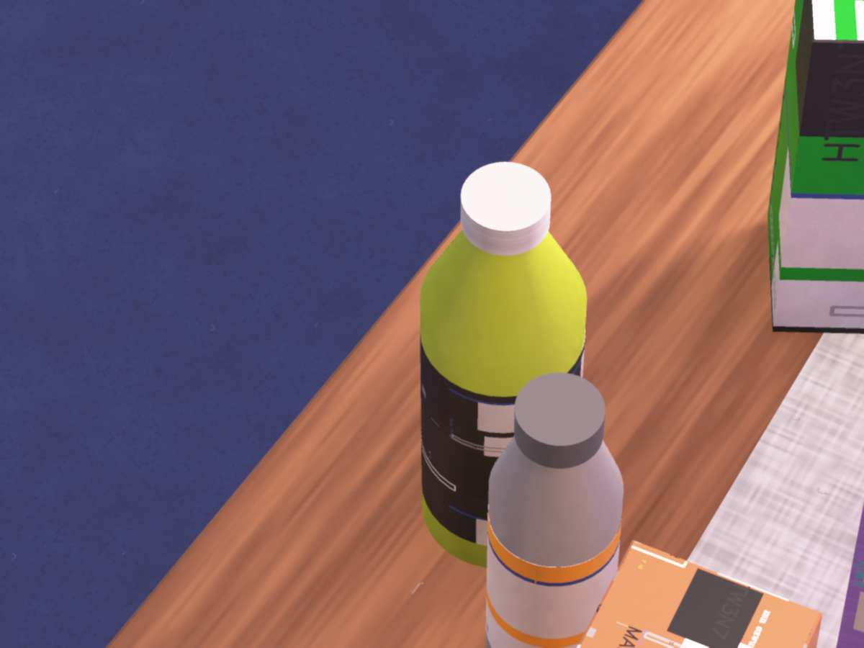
which one closer to camera, the spot at (508,618) or the spot at (646,627)? Answer in a sentence. Between the spot at (646,627) and the spot at (508,618), the nearer to the camera turns out to be the spot at (646,627).
Depth to the bottle @ (551,518), please. [inches] Answer in a sentence. Relative to the camera, the bottle @ (551,518) sits at a depth of 40.6 in.
Straight-line distance, the bottle @ (551,518) to the spot at (543,597) in inches? Answer in a sentence. distance from the bottle @ (551,518) to the spot at (543,597) is roughly 1.8 in
